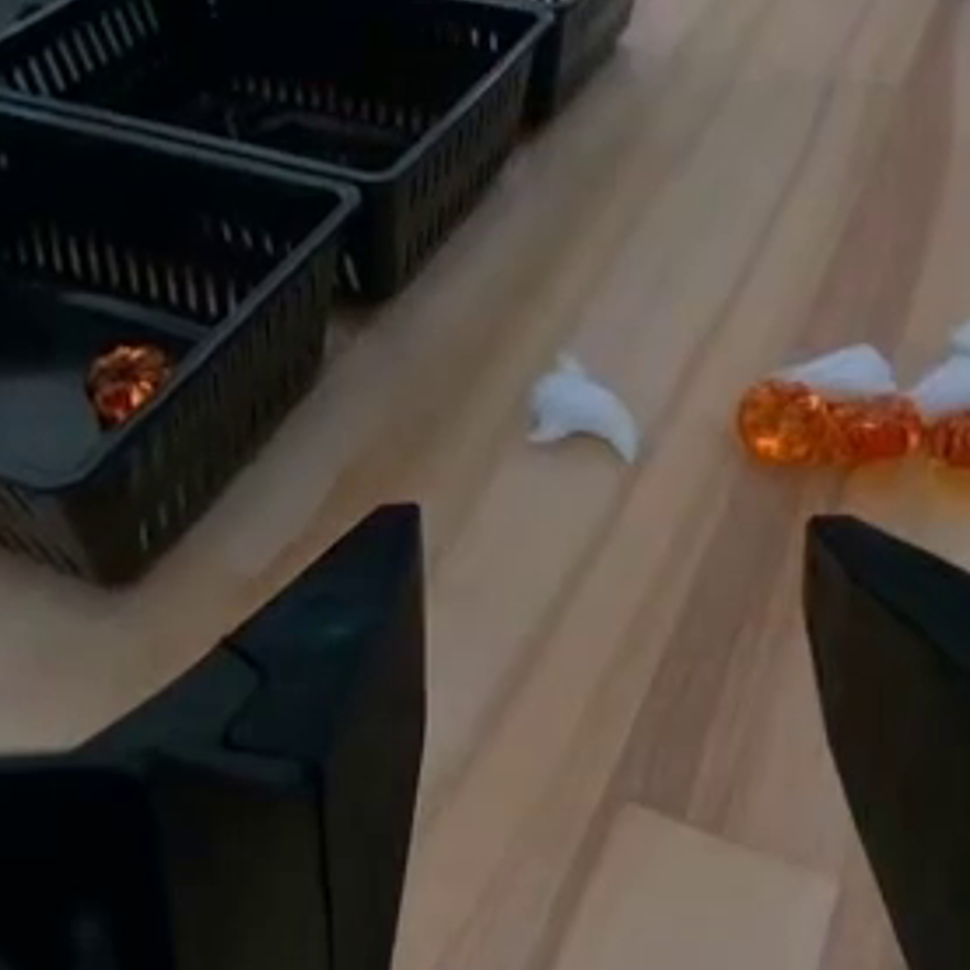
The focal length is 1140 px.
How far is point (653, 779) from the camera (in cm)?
21.8
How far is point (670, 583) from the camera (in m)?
0.25
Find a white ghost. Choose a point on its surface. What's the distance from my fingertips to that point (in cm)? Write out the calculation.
Where the fingertips would meet: pixel (673, 576), depth ≈ 11.0 cm
White ghost: pixel (572, 404), depth ≈ 28.7 cm
Ahead = object depth − fingertip depth = 28.7 − 11.0 = 17.7 cm
Right of the fingertips ≈ -0.9 cm
Down from the fingertips ≈ -1.2 cm
Total distance = √(ahead² + right² + down²) = √(17.7² + (-0.9)² + (-1.2)²) = 17.8 cm
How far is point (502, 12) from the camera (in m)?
0.36
